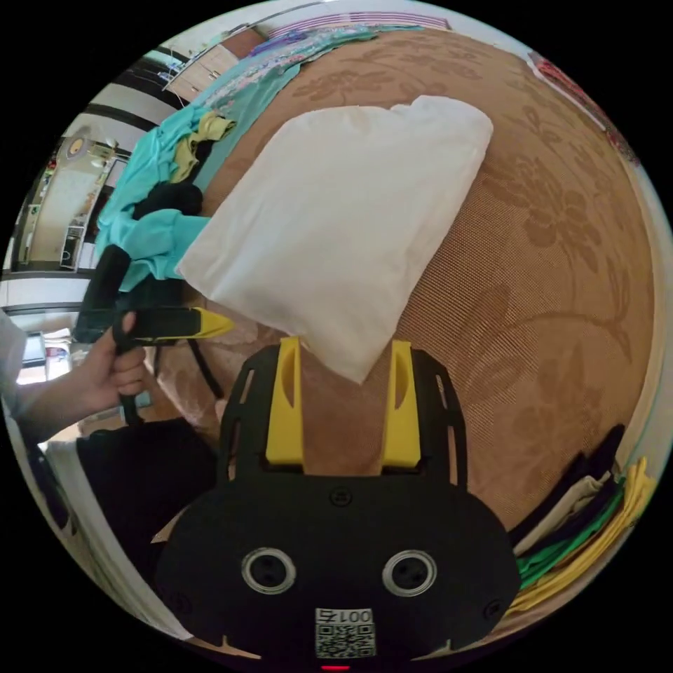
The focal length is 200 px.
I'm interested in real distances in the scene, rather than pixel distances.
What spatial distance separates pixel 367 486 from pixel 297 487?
2.0cm

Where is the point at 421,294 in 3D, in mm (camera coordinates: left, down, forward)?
(-83, -51, 182)

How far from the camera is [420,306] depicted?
184mm

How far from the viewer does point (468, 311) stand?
0.170 metres

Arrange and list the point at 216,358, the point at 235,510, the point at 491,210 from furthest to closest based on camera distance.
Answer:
the point at 216,358 → the point at 491,210 → the point at 235,510

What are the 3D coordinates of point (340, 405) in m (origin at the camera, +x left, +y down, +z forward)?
(-0.002, 0.067, 0.215)

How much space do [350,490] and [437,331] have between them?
0.173 meters

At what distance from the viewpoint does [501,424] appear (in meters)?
0.167

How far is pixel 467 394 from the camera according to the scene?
17.5 centimetres

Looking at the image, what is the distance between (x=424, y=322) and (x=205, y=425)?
0.342m

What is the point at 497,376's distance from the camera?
0.167 m

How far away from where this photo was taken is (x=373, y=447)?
0.671 feet

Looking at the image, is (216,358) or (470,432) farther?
(216,358)

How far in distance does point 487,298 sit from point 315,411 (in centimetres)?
22.5

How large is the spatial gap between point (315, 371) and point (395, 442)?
0.158 metres

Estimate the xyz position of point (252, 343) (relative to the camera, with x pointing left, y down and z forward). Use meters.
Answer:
(0.108, -0.002, 0.234)

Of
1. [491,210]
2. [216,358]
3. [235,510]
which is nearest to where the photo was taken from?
[235,510]

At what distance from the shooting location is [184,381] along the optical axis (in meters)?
0.269

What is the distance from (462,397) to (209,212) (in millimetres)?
481

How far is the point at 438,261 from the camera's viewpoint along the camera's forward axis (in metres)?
0.174

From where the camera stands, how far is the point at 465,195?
0.150m

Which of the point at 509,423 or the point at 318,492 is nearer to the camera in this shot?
the point at 318,492
